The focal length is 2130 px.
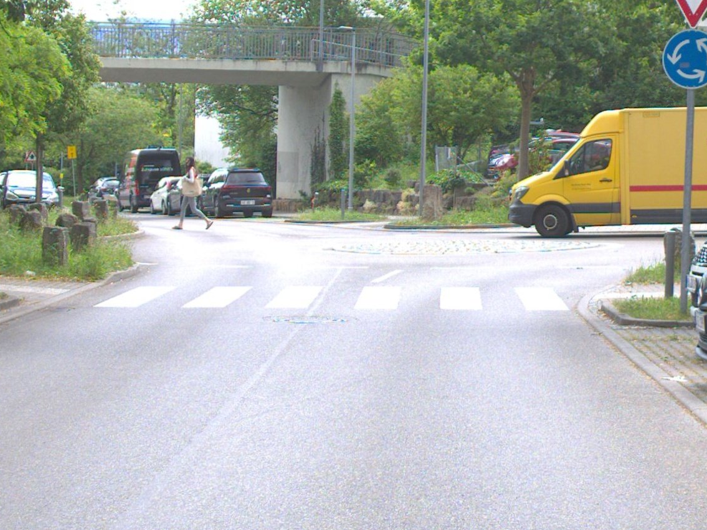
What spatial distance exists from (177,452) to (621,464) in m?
2.54

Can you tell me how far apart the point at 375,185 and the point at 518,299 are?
148 feet

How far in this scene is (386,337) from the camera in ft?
67.6

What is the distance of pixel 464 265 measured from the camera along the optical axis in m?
33.4

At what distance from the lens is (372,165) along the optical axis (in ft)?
232

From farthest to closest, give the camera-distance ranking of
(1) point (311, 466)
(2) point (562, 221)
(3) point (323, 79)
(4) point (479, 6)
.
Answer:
(3) point (323, 79) → (4) point (479, 6) → (2) point (562, 221) → (1) point (311, 466)

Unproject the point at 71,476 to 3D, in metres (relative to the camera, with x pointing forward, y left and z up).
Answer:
(11.20, 1.47, -1.10)

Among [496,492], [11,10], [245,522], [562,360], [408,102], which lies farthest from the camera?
[408,102]

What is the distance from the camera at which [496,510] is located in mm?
9921

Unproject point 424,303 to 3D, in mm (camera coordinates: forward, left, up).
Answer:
(25395, -844, -454)

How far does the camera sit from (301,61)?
76.3 meters

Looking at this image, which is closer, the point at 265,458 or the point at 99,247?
the point at 265,458

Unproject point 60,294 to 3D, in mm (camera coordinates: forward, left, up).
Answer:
(25733, 3501, -355)

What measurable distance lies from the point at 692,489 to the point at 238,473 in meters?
2.37

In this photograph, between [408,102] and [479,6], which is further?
[408,102]

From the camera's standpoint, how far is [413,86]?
72.8 m

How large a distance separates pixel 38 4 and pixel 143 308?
13.6 feet

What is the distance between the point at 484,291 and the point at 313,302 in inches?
123

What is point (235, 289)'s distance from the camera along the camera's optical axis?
91.4 feet

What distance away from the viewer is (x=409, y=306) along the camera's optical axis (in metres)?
24.7

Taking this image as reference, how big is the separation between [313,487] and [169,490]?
721mm

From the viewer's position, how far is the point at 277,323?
2236cm

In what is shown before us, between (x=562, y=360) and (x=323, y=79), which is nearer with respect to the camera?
(x=562, y=360)
